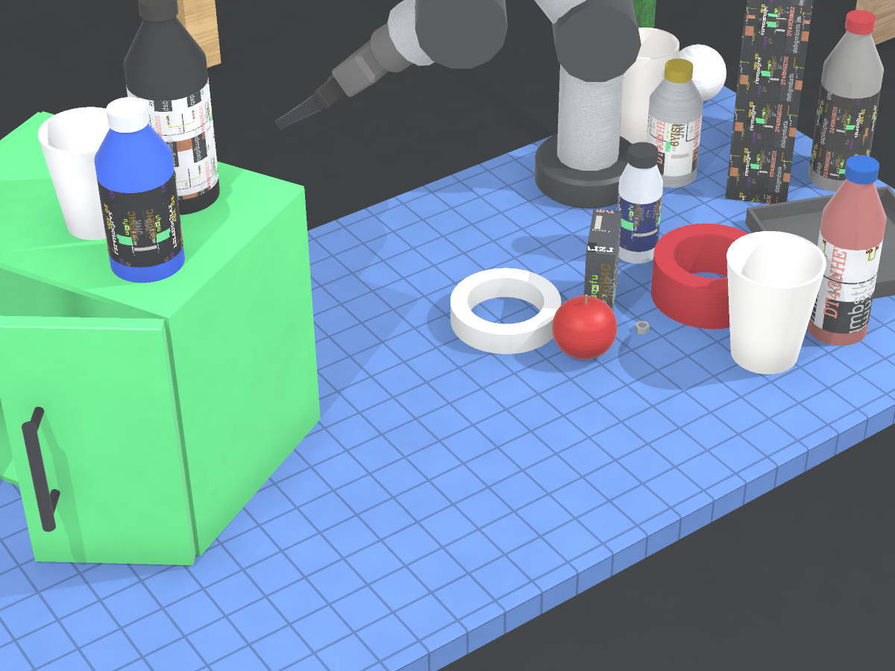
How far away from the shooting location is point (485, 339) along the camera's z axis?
1.716 meters

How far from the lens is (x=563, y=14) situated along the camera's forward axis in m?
1.800

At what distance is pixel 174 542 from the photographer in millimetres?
1480

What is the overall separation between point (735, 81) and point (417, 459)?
100.08 inches

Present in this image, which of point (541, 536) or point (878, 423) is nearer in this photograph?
point (541, 536)

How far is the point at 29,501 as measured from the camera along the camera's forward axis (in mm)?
1457

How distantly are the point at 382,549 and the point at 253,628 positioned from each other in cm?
13.6

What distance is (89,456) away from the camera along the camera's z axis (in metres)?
1.424

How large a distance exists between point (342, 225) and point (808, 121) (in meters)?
2.150

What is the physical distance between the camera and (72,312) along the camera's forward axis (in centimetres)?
172.2

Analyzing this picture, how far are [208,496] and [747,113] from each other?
73.5 cm

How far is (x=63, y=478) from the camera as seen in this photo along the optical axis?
144.0cm

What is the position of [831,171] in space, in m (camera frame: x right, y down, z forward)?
(0.418, -0.178, 1.929)

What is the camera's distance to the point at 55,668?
4.629ft

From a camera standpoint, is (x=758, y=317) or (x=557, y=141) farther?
(x=557, y=141)

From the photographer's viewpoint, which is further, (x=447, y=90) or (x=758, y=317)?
(x=447, y=90)

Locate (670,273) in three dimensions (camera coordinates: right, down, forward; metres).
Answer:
(0.219, -0.060, 1.742)
